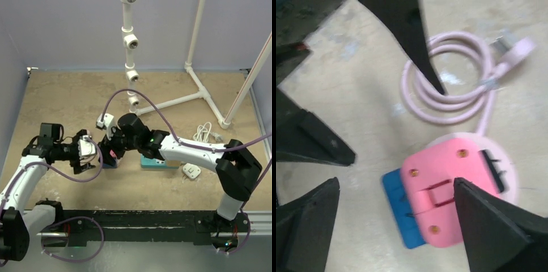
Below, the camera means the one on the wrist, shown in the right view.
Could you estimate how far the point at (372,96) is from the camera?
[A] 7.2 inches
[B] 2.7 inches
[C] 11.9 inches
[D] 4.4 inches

C

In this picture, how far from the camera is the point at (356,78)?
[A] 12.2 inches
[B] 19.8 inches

A

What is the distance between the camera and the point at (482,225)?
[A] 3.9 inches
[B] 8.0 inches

A

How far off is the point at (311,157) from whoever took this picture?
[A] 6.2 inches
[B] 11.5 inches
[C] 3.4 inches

A

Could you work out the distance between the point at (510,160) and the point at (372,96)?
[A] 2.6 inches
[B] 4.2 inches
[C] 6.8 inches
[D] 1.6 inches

C

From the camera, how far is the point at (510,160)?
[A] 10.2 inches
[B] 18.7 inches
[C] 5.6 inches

A

